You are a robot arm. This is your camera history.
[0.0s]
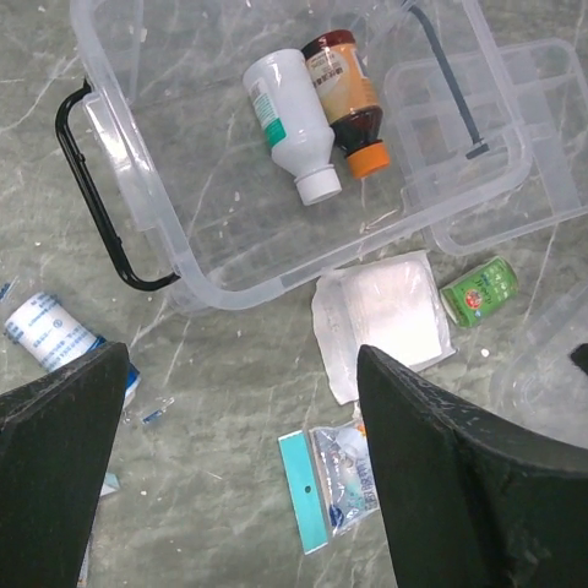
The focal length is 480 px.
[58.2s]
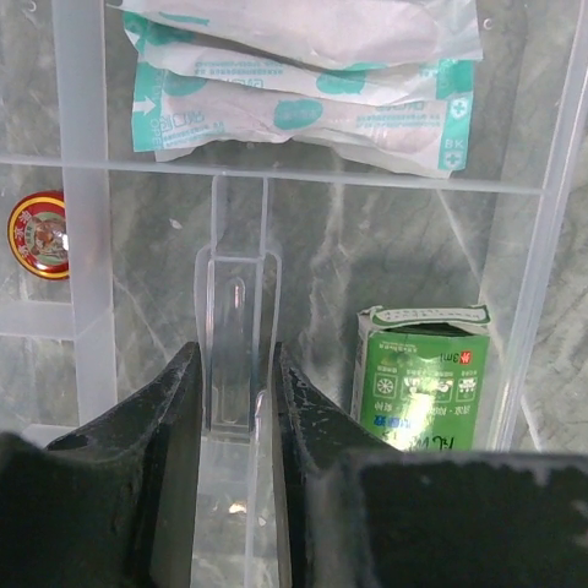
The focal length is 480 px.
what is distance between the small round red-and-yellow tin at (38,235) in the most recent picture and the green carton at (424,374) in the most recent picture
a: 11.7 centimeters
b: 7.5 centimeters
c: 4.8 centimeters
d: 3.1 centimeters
a
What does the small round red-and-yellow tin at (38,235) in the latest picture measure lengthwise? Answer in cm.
2.5 centimeters
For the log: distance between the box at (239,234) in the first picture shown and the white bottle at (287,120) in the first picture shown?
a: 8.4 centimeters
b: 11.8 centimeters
a
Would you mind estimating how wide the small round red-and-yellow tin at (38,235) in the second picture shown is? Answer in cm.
1.8 centimeters
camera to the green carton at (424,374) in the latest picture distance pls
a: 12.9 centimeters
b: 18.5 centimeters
a
